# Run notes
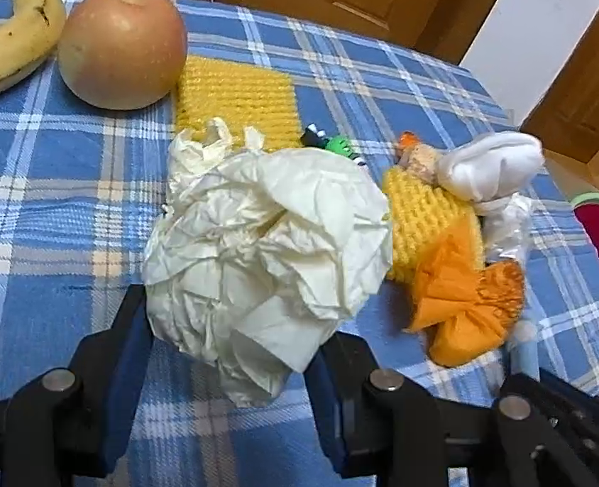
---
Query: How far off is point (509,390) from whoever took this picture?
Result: 7.6 in
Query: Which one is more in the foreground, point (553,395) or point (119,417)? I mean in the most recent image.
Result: point (119,417)
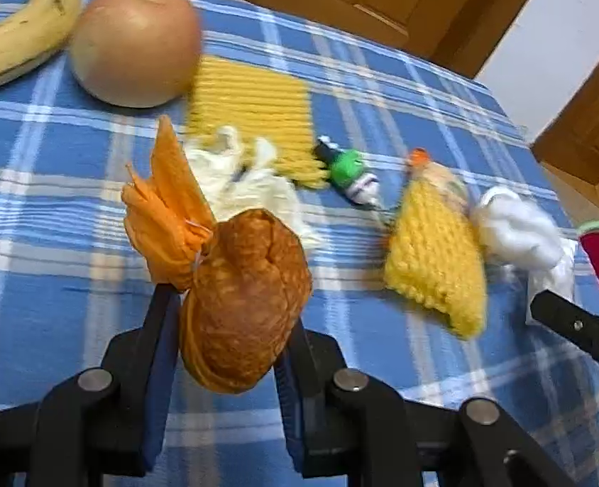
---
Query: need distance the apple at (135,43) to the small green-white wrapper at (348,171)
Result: 5.1 in
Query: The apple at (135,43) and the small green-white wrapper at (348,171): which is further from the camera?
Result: the small green-white wrapper
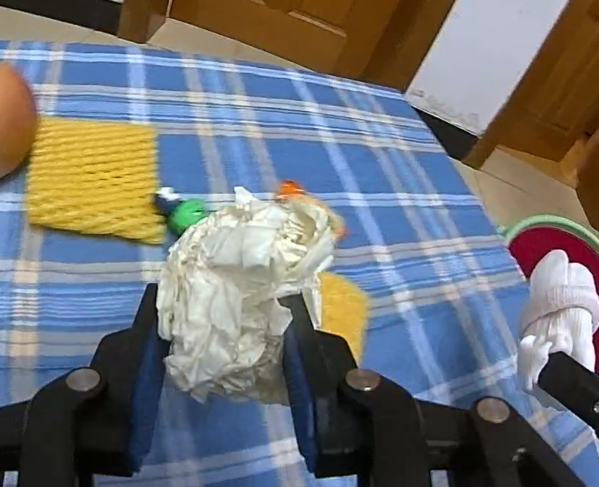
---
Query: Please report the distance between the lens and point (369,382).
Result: 3.2 in
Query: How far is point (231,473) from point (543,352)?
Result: 5.8 in
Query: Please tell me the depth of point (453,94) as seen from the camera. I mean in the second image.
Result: 16.0 in
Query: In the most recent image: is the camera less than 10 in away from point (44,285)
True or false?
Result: true
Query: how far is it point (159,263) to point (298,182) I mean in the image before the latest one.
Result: 5.4 in
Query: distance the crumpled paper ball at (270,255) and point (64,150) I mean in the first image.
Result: 6.1 in
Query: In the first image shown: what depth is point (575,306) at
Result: 11.1 in
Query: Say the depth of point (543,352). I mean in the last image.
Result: 6.8 in
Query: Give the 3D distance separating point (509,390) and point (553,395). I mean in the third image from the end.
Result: 1.0 in
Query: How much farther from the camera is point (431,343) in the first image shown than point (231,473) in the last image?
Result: 1.5 in
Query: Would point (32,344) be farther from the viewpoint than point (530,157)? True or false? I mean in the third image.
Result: false
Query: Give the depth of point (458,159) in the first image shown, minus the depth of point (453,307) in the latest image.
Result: -2.9 in
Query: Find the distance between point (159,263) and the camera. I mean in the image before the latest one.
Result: 4.3 in
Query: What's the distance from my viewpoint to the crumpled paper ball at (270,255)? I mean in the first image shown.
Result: 3.4 in
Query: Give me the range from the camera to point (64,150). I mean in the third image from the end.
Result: 7.4 in
